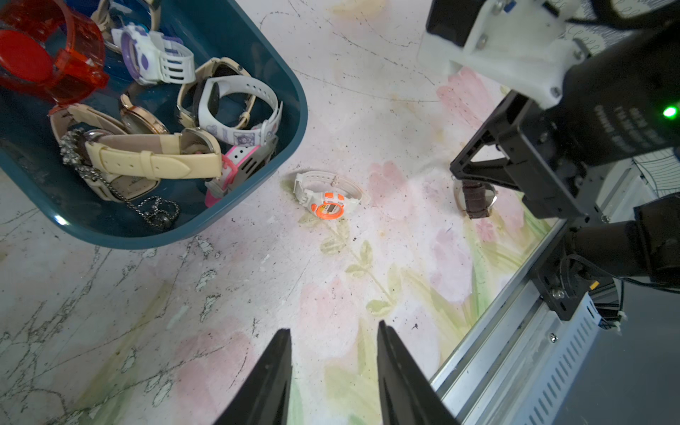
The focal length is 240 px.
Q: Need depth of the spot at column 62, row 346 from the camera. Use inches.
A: 6.1 in
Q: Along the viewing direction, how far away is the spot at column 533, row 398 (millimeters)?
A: 260 mm
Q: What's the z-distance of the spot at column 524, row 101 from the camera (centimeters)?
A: 15.1 cm
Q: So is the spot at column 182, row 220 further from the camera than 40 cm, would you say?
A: No
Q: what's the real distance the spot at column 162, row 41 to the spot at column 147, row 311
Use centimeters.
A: 18.4 cm
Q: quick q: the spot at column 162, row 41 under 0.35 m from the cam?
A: Yes
